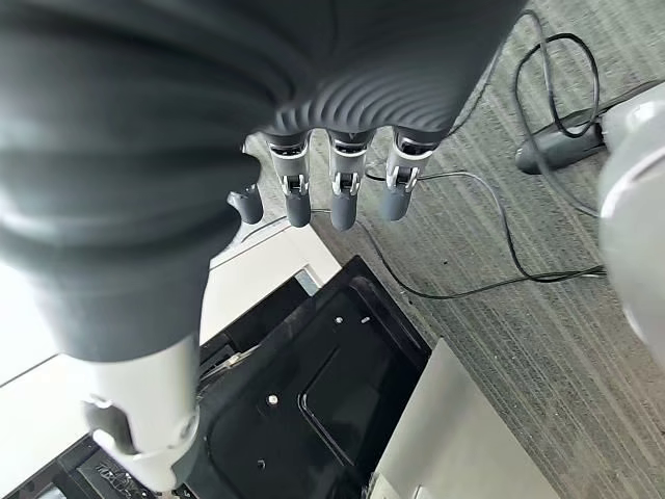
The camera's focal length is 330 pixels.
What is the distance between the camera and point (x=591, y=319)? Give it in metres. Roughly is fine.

0.62 m, roughly.

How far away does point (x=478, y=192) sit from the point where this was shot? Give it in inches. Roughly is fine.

Estimated at 25 in.

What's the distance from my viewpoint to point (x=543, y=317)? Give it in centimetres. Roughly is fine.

Its depth is about 66 cm.

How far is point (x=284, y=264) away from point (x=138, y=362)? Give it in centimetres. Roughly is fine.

About 60 cm.

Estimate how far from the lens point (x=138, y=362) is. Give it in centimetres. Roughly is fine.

About 6 cm.

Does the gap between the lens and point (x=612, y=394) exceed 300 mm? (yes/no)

yes

